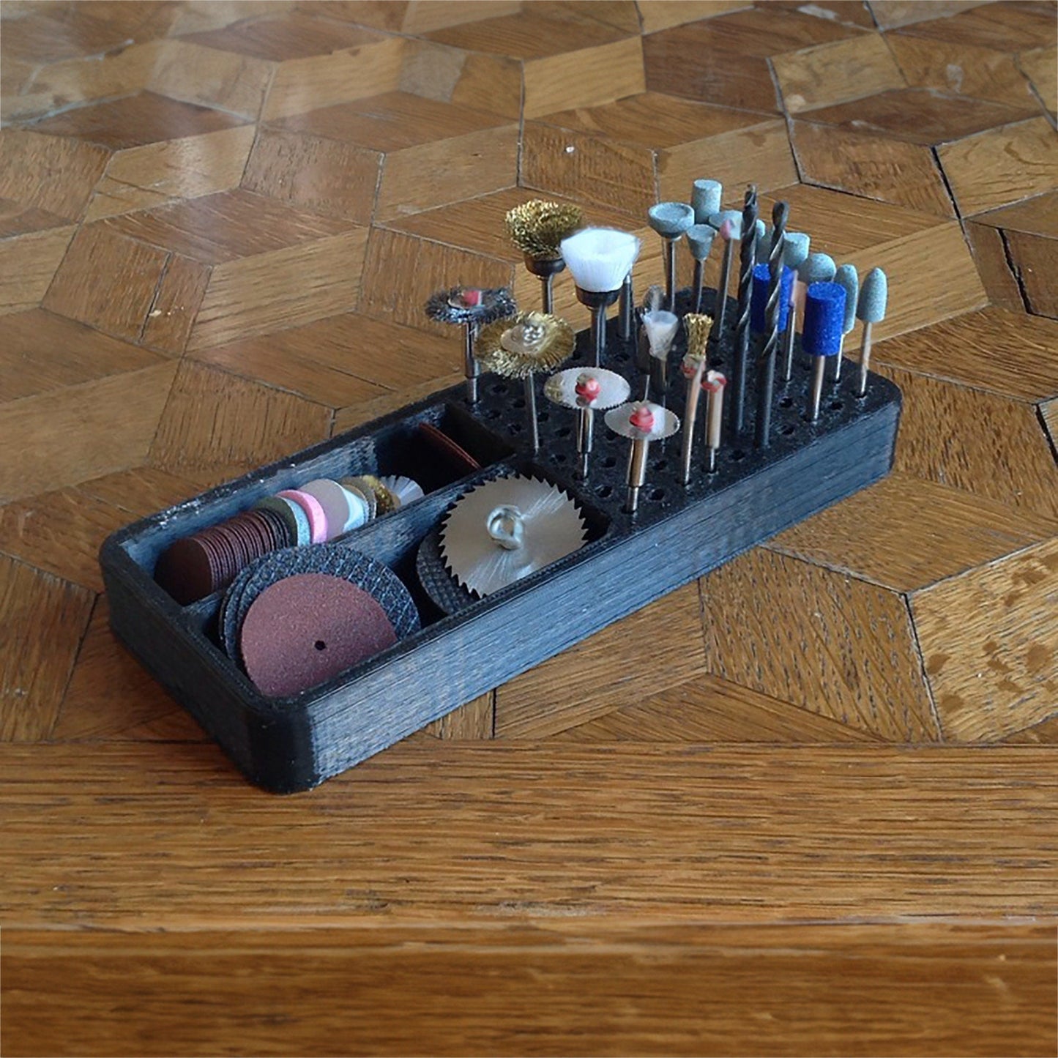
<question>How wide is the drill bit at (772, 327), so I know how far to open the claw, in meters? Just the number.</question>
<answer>0.003</answer>
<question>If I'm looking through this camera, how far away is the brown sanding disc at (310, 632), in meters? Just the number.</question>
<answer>0.458</answer>
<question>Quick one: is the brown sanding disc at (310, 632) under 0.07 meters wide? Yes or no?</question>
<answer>Yes</answer>
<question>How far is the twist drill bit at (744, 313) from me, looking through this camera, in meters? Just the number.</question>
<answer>0.498</answer>
